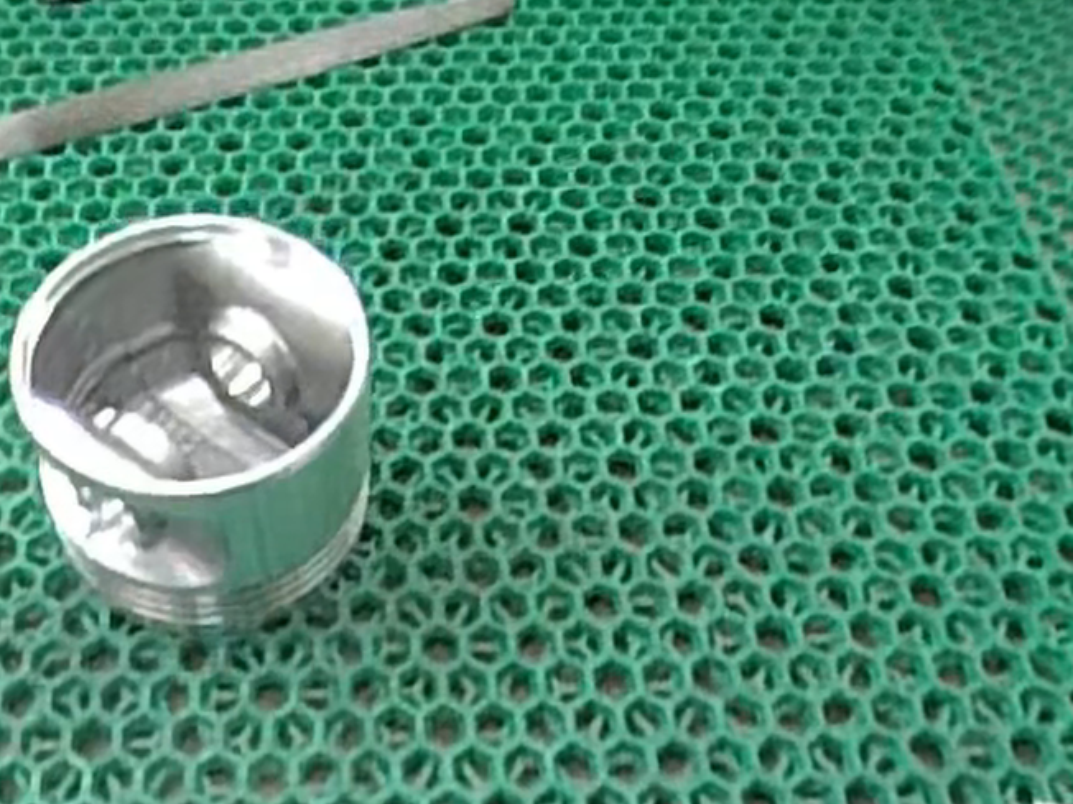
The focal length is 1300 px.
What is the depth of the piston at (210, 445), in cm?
32.1
